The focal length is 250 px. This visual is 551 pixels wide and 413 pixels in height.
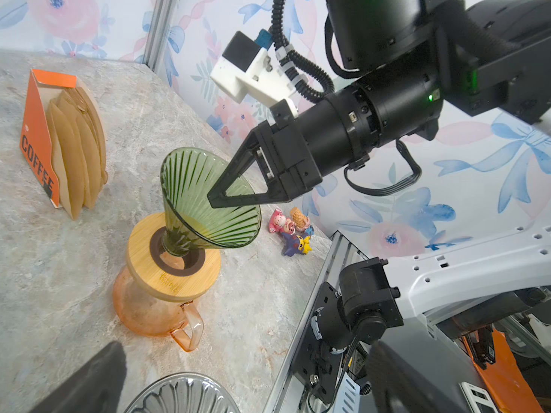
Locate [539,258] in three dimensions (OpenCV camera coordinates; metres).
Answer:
(0.275, 0.051, 0.296)

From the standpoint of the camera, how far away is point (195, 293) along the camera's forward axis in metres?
0.24

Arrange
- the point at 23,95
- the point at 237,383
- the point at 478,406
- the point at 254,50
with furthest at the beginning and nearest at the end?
1. the point at 478,406
2. the point at 23,95
3. the point at 237,383
4. the point at 254,50

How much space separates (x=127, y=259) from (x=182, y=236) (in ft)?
0.22

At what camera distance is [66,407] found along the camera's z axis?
0.06m

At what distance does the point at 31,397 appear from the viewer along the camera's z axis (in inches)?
7.76

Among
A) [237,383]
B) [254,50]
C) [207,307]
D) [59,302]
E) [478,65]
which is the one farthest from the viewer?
[207,307]

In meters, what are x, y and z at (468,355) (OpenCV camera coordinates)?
(0.471, 0.343, 0.672)

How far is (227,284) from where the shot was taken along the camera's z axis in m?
0.39

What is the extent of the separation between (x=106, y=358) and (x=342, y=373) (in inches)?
16.46

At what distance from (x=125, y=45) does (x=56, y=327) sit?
70.8 cm

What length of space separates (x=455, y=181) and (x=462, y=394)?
405mm

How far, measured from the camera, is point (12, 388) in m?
0.19

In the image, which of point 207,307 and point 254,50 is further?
point 207,307

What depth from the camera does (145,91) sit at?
61.2 centimetres

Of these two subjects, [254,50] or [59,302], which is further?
[59,302]

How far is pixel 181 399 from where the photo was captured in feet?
0.67

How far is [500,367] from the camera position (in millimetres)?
696

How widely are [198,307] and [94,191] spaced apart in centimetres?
20.4

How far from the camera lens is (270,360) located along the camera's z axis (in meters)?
0.36

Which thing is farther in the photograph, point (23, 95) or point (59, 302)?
point (23, 95)

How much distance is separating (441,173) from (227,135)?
0.54 metres

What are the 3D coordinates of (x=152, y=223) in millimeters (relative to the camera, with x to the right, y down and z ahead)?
(-135, 17, 263)
